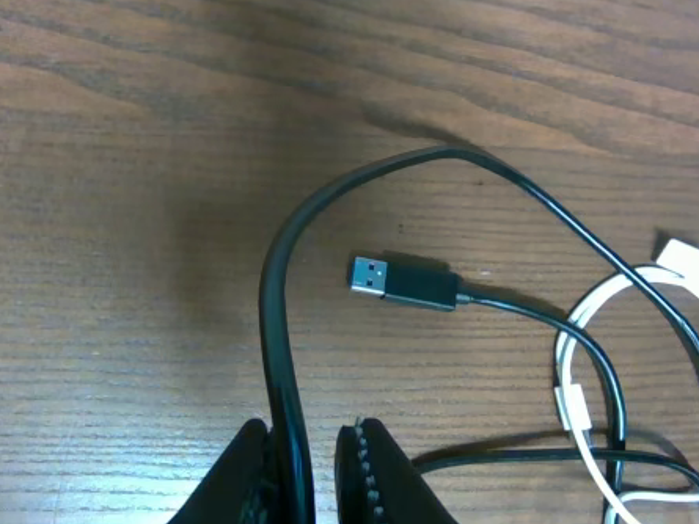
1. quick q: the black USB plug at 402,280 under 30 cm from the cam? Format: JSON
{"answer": true}
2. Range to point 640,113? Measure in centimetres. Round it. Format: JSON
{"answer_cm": 23}
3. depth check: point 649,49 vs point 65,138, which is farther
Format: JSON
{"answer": "point 649,49"}
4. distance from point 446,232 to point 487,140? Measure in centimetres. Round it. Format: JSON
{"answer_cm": 4}
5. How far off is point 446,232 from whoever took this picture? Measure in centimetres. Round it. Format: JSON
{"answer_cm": 20}
